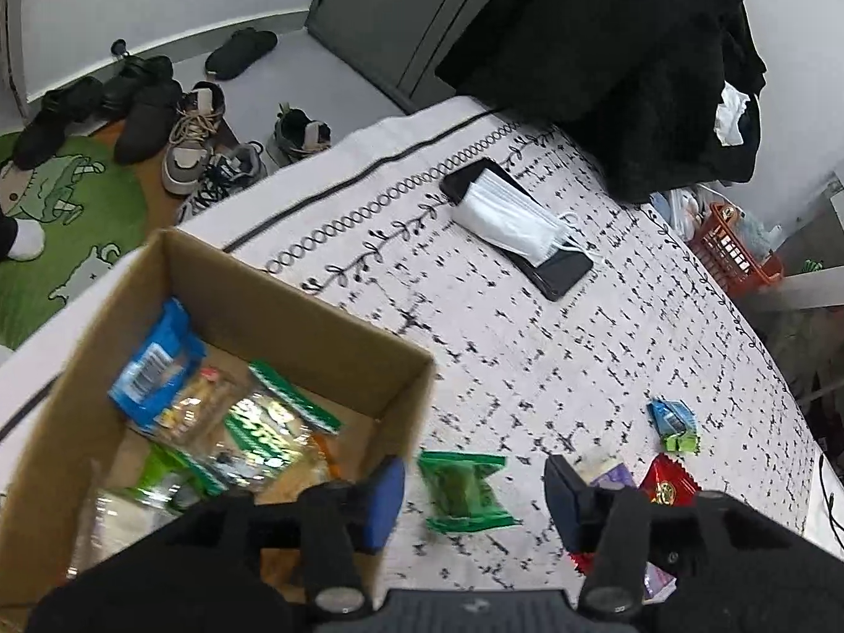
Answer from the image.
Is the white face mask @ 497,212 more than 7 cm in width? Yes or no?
no
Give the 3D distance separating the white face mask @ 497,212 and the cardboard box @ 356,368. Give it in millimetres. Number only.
204
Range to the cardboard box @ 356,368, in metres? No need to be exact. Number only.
0.24
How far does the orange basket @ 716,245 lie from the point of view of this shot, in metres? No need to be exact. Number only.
0.57
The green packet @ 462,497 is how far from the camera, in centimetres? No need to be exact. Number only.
27
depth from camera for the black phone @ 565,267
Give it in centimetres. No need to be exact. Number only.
43
